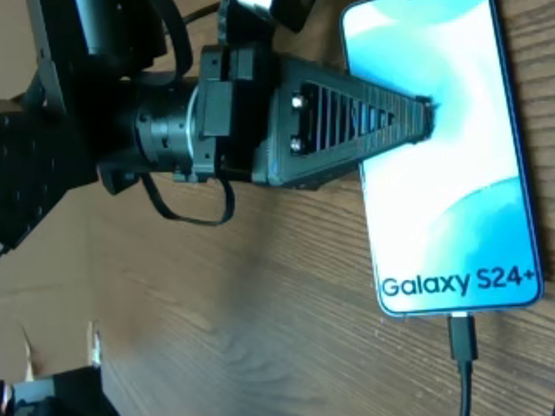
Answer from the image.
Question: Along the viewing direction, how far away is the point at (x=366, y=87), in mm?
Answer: 268

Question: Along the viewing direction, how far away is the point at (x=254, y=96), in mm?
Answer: 273

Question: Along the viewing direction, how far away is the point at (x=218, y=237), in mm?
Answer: 537

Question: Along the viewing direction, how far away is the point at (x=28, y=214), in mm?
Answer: 290

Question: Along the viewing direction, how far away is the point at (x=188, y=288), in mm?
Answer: 612

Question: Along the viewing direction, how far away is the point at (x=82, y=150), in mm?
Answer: 297

